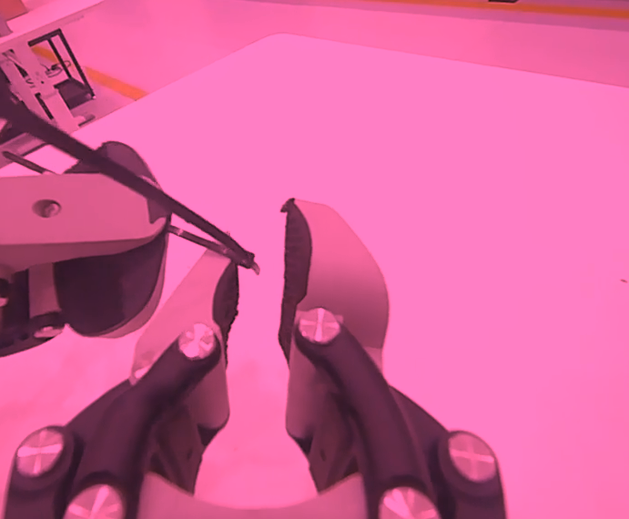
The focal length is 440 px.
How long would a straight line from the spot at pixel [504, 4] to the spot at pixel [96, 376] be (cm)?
Roughly 250.3 centimetres.
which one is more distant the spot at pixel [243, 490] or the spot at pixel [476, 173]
The spot at pixel [476, 173].
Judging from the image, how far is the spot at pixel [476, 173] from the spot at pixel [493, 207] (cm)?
Roughly 4.0 centimetres.
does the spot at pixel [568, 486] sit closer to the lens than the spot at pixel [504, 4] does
Yep.
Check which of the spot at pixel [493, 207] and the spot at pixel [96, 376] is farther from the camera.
The spot at pixel [493, 207].
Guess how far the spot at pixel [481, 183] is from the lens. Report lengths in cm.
Roughly 33.2 centimetres.
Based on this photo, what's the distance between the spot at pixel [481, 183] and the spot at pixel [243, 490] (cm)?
Roughly 27.0 centimetres.
